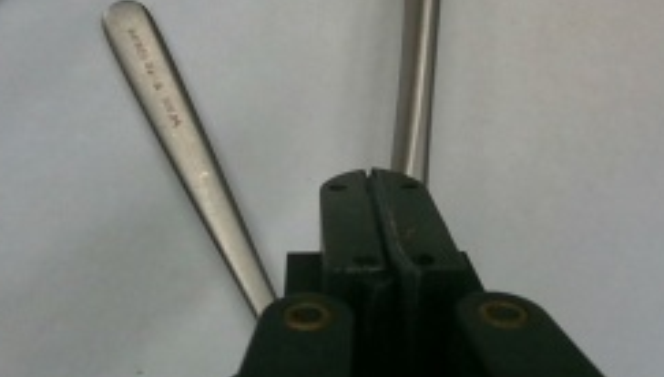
In this photo, does the surface at 168,102 lie less than 0.3 metres from the point the shot was taken from? -> yes
I'd like the distance from the camera to the fork handle near 173,124. -> about 0.154 metres
What depth does the camera see the surface at 121,260 at? -> about 0.147 metres
What distance separates the surface at 310,143 from the camera? -> about 0.159 metres
